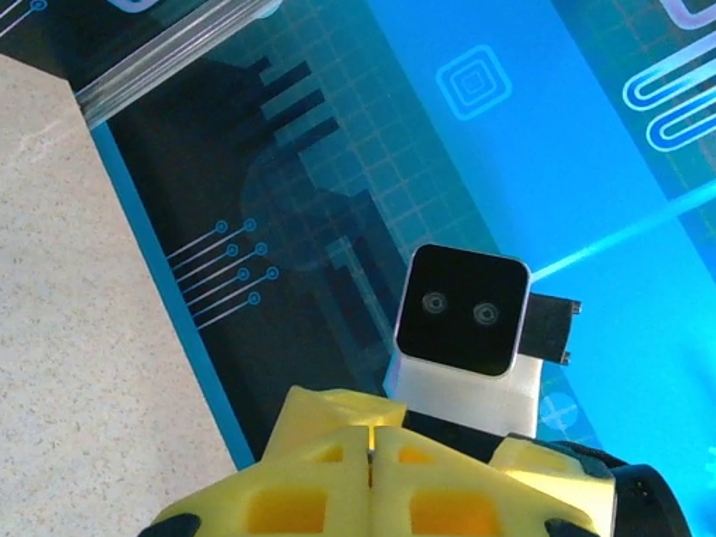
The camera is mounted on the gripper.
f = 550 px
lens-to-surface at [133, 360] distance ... 61.0 cm
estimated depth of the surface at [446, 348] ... 19.3 cm
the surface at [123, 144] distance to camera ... 81.0 cm
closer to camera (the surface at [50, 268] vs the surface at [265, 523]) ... the surface at [265, 523]
